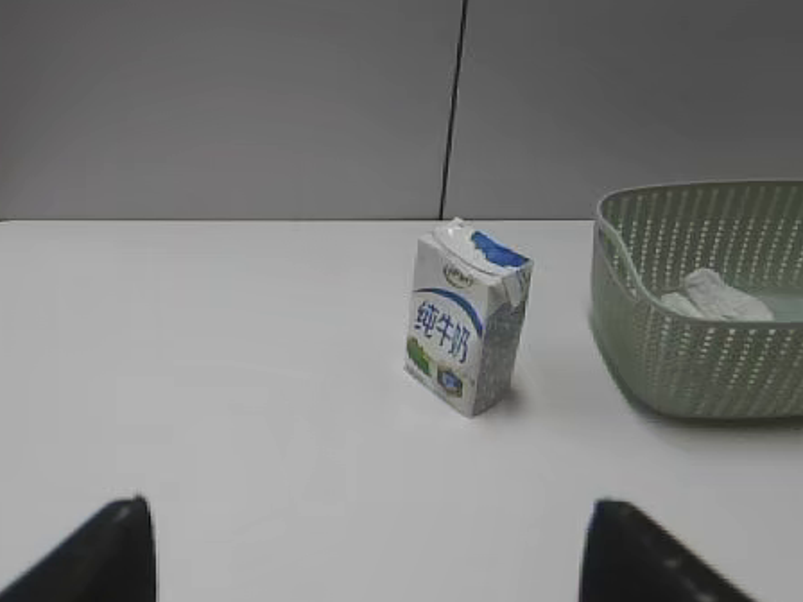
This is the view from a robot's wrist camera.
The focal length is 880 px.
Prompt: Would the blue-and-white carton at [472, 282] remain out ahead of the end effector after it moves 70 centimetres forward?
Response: No.

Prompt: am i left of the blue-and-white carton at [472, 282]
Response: Yes.

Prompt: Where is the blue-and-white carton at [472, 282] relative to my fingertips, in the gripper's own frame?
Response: Right 6.5 centimetres / down 7.7 centimetres / forward 38.4 centimetres.

